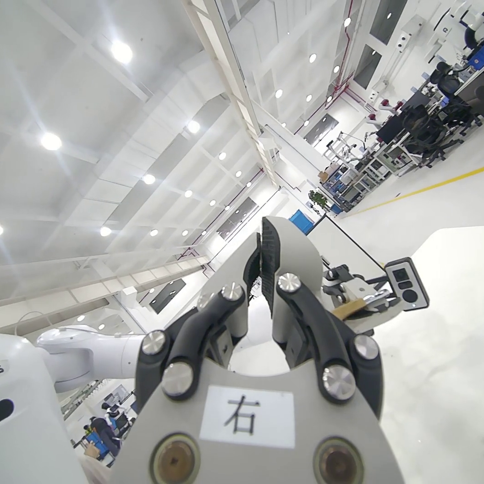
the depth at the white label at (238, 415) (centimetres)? 5.6
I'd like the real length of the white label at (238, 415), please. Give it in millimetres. 24
